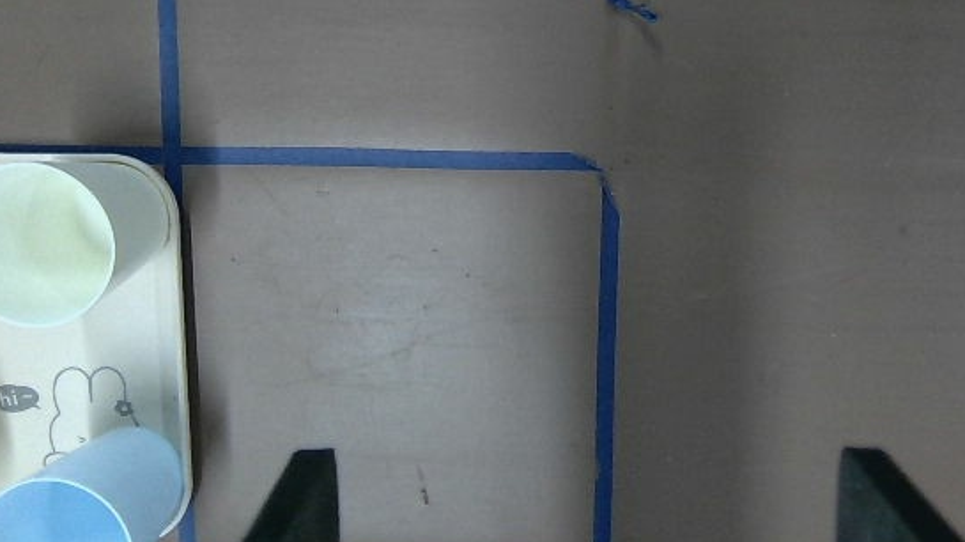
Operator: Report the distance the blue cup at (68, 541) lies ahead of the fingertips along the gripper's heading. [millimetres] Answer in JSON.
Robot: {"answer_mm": 256}
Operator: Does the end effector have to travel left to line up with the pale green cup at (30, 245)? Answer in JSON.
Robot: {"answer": true}
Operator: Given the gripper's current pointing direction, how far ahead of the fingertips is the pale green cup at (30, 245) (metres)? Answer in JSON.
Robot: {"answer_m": 0.278}
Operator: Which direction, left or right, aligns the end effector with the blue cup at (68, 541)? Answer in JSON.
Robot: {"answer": "left"}
